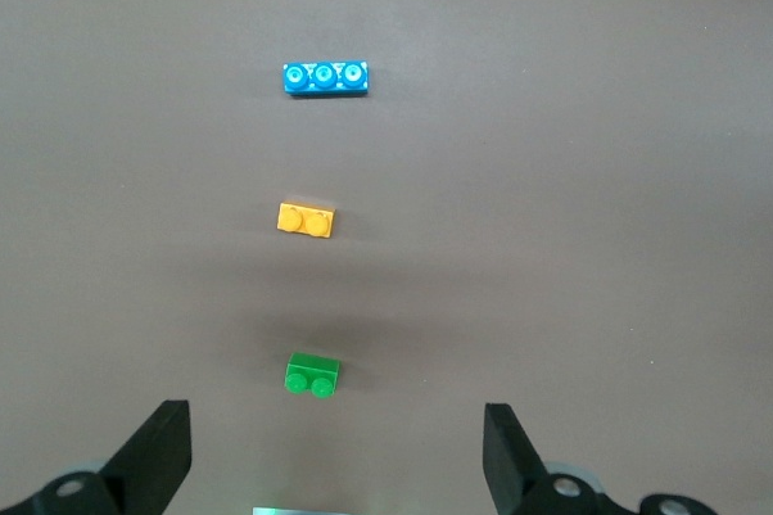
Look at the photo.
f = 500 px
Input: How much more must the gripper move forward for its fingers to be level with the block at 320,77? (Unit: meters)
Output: 0.402 m
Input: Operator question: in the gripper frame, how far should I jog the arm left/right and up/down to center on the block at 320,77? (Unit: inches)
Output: 1.8 in to the left and 7.5 in up
